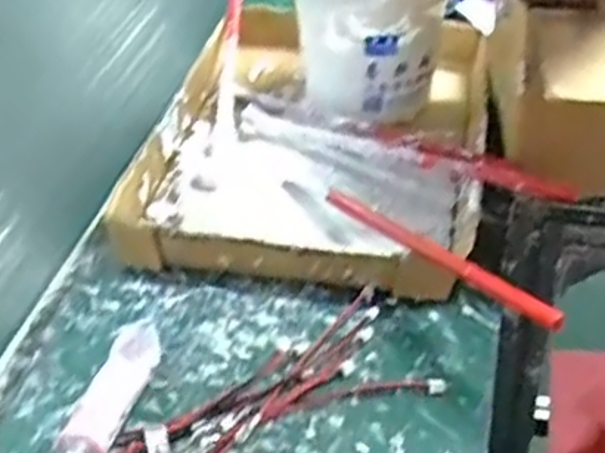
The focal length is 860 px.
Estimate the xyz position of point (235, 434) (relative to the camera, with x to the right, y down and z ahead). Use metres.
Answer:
(-0.036, 0.111, 0.455)

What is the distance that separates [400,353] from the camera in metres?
0.499

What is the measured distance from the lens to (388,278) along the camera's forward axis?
1.730 ft

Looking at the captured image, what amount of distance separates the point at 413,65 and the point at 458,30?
12.2cm

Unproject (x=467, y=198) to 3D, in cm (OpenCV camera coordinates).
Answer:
(11.0, -1.9, 57.3)

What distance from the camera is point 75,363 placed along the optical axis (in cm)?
50.6

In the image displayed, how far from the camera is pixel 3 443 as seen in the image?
468 millimetres

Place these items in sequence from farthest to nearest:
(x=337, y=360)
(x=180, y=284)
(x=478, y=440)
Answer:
(x=180, y=284)
(x=337, y=360)
(x=478, y=440)

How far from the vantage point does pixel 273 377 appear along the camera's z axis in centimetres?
48.9

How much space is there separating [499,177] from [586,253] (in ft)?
0.385

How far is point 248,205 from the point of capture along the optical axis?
2.006 ft

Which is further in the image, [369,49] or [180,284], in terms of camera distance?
[369,49]

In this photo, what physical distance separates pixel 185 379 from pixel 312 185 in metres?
0.186

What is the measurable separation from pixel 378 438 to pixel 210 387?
0.102m

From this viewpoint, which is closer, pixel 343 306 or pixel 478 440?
pixel 478 440

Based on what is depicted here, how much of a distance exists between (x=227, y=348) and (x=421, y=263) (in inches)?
4.96

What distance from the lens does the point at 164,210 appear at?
61.1cm

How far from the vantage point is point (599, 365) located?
1081mm

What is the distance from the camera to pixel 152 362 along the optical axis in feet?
1.595

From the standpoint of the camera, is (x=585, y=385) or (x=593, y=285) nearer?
(x=593, y=285)

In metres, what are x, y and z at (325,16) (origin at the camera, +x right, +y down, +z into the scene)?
(0.017, -0.156, 0.642)

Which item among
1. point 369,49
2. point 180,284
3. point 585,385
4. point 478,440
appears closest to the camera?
point 478,440

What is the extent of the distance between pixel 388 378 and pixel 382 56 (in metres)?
0.266
